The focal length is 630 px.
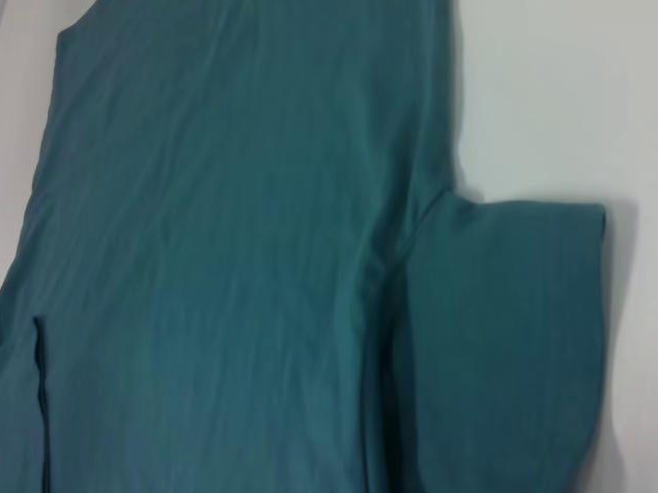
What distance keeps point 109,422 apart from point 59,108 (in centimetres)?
41.9

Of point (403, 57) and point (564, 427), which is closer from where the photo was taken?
point (564, 427)

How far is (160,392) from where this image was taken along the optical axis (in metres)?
0.40

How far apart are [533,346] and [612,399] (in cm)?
3.3

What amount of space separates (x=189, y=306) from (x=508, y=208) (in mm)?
226

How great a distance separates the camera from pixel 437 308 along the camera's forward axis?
27.6 cm

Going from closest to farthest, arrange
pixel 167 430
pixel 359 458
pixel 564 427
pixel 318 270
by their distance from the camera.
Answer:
pixel 564 427
pixel 359 458
pixel 318 270
pixel 167 430

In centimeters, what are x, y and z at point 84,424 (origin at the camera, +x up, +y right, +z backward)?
(-12.6, -17.4, -45.2)

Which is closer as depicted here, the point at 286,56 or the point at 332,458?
the point at 332,458

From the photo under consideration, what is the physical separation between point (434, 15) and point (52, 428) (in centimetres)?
39.9

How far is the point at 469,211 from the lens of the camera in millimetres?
282

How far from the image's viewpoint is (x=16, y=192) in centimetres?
72.8

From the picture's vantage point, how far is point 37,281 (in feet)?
1.94

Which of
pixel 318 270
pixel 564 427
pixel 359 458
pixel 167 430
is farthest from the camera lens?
pixel 167 430

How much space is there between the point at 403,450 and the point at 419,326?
0.173 ft

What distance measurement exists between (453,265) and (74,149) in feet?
1.62

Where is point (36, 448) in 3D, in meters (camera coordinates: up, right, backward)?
(-0.154, -0.222, -0.482)

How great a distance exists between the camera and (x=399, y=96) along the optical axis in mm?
339

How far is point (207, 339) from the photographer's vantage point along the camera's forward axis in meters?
0.39

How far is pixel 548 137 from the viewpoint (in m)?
0.27

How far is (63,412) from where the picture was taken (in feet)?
1.57

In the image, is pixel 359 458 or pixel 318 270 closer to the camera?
pixel 359 458

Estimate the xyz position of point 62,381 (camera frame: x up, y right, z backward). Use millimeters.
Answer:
(-105, -207, -495)
